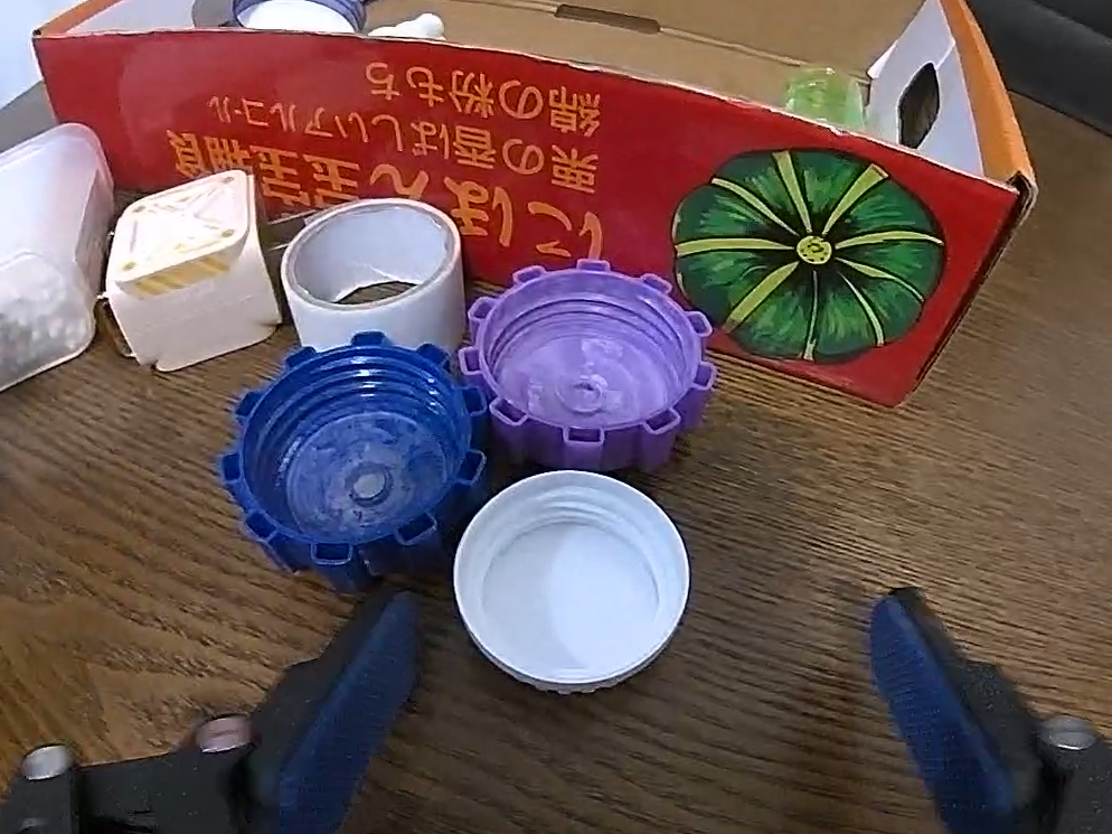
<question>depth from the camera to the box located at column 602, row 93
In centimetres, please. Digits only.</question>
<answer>12.7</answer>
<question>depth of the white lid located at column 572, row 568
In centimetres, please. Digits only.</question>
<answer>11.6</answer>
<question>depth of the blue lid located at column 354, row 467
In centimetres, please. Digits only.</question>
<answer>13.4</answer>
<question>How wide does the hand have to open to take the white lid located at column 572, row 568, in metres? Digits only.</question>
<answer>0.040</answer>
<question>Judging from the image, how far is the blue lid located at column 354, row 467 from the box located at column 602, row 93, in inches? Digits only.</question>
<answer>3.6</answer>
